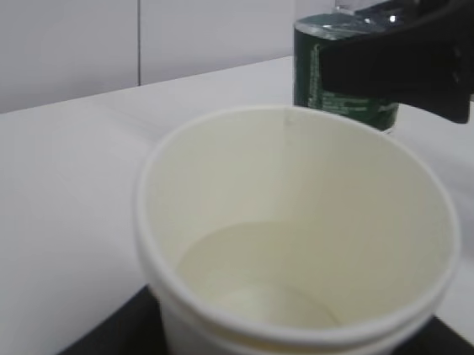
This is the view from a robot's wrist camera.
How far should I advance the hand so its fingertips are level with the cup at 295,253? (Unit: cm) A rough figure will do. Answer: 2 cm
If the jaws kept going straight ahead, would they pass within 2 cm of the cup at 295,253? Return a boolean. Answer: True
